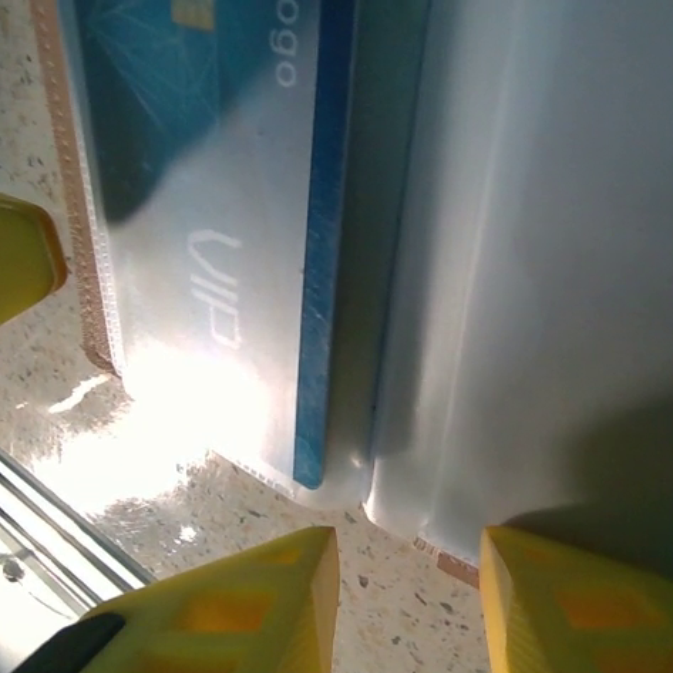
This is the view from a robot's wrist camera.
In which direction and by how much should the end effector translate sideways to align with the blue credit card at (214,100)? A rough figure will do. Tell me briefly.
That's 27 mm to the left.
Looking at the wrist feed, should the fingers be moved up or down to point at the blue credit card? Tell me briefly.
That's a move up.
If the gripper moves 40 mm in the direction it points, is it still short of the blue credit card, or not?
No
